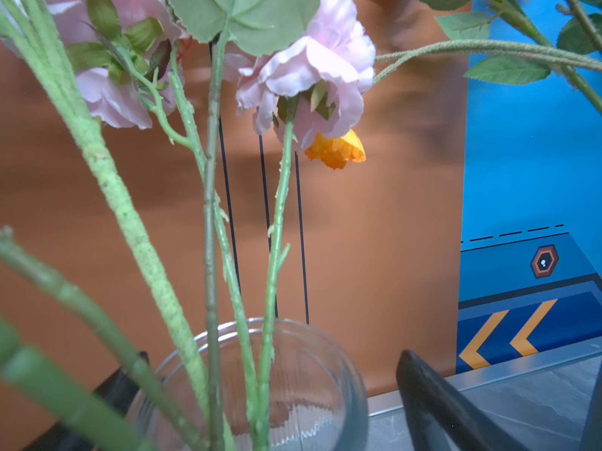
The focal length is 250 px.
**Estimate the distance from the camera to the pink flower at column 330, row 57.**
10.5 cm

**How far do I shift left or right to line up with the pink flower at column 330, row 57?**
right 2.5 cm

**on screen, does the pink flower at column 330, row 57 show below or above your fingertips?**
above

